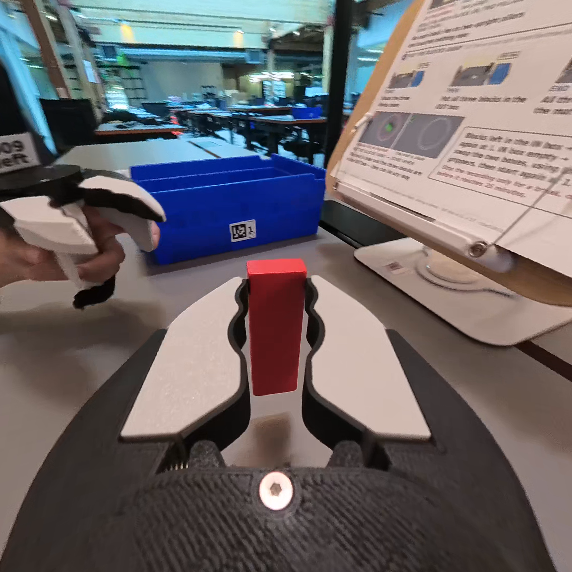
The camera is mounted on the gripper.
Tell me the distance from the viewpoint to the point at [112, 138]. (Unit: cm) approximately 267.8 cm
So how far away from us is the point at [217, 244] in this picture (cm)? approximately 41.6 cm
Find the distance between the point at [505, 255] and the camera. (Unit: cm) approximately 19.5 cm
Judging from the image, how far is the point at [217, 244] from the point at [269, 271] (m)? approximately 0.301 m
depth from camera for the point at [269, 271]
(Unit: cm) approximately 13.5 cm
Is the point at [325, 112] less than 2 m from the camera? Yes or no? no
